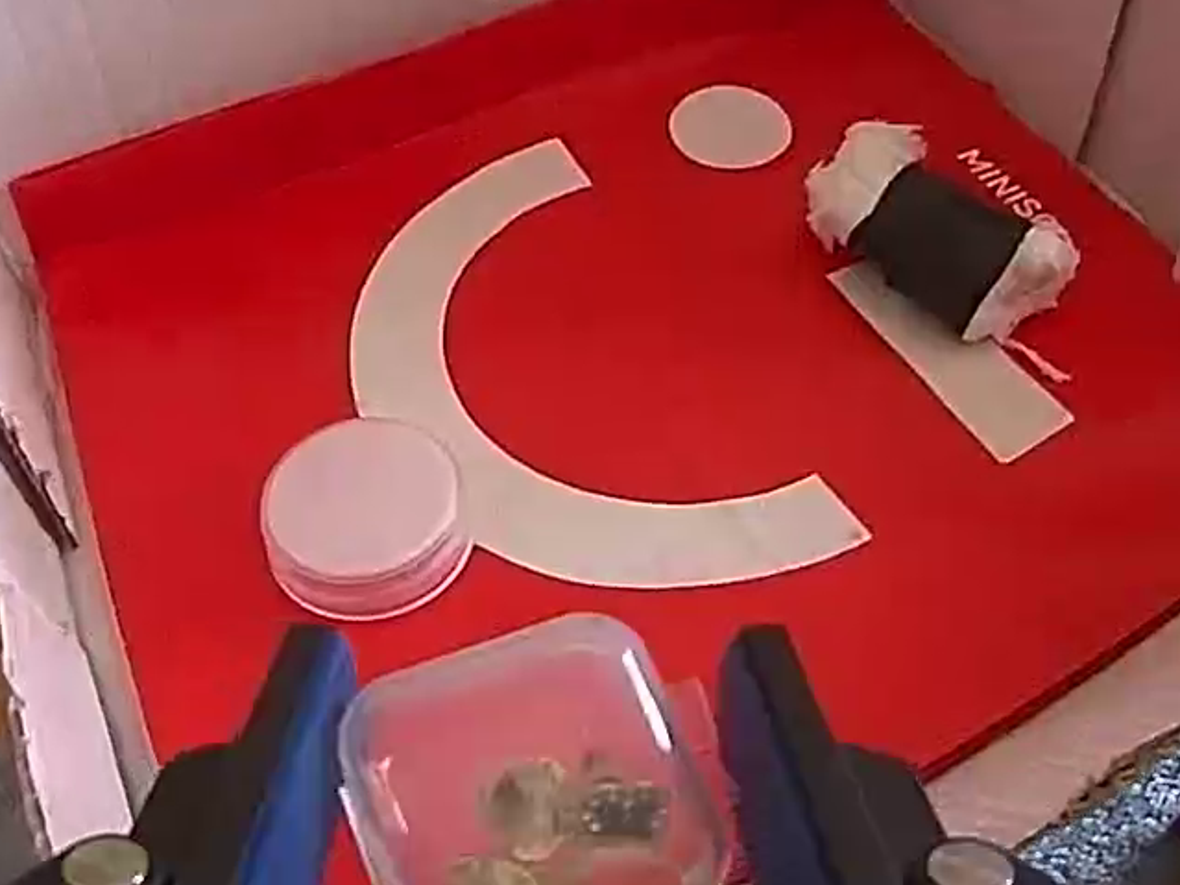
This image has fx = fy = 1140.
If a printed copy of the photo were rotated by 180 degrees twice, where would the white round lid be, left or right?
Answer:
left
Suppose a half-photo thumbnail must exclude the white round lid. Which half, right or left, should it show?
Answer:
right
